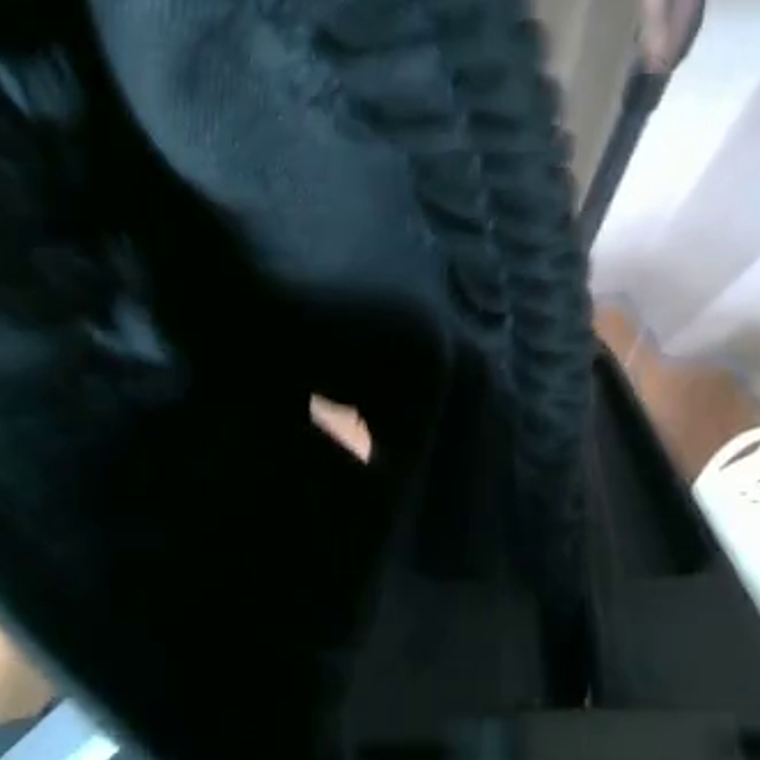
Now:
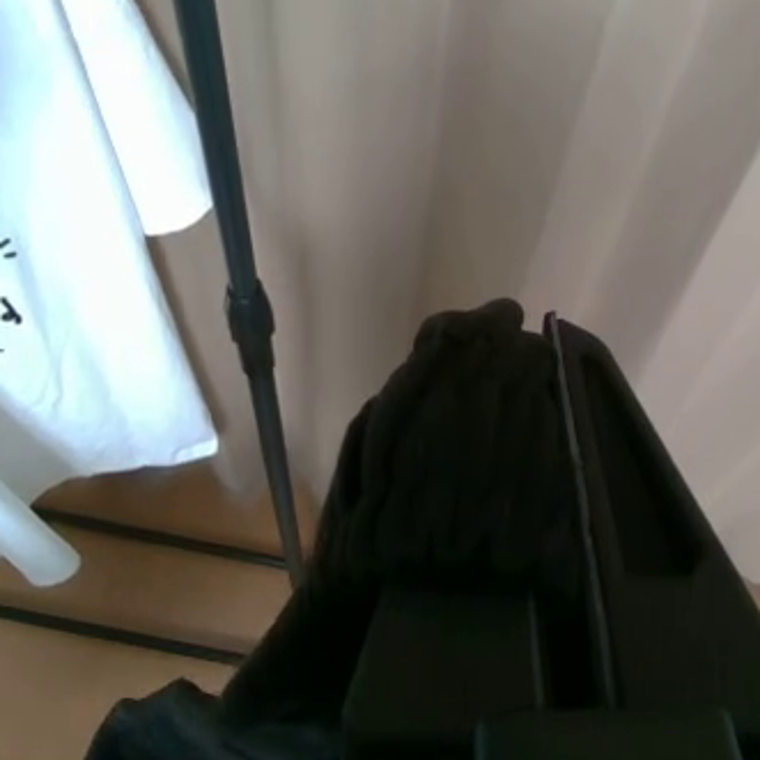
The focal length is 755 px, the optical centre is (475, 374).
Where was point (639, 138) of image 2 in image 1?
out of view
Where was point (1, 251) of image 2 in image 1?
out of view
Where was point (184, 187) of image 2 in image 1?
out of view
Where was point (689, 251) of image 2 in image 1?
out of view
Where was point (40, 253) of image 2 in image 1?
out of view
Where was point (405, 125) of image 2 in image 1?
out of view
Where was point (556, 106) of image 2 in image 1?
out of view
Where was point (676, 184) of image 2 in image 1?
out of view
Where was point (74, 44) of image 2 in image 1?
out of view
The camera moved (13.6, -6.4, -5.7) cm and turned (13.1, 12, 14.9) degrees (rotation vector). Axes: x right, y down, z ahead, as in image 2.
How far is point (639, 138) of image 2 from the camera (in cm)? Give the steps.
Same point in image 1: out of view, so can't triangulate
Depth by eye ≈ 63.1 cm
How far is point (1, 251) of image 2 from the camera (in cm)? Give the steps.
Same point in image 1: out of view, so can't triangulate
Depth by eye ≈ 62.4 cm
